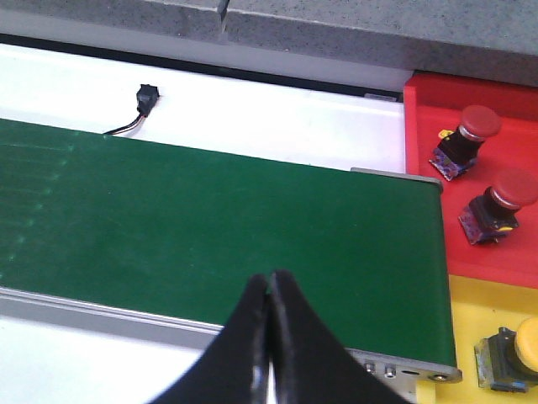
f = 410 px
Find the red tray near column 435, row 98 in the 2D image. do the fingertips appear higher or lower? Lower
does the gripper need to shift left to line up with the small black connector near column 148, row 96 Yes
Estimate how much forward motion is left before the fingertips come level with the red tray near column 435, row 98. About 0.40 meters
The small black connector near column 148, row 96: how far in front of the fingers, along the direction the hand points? About 0.39 meters
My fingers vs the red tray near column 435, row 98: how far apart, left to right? Right: 0.19 meters
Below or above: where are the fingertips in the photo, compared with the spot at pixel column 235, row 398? Above
